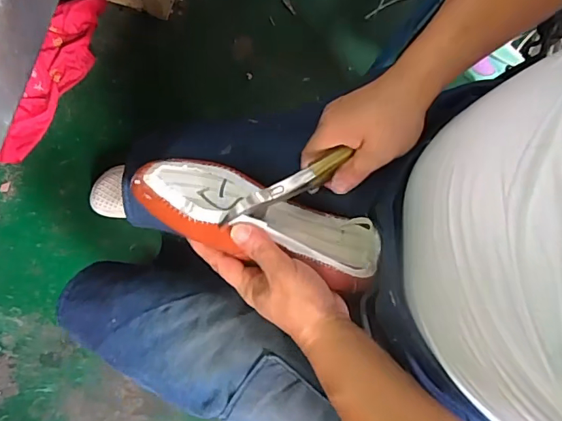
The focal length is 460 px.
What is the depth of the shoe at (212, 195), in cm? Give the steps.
Edge pixels: (132, 176), (376, 268)
Actual span across the view ≈ 24.4 cm
Span in pixels = √((376 − 132)² + (268 − 176)²) = 261 px
Distance from the camera = focal length × actual span ÷ span in pixels = 460 × 24.4 ÷ 261 = 43.0 cm
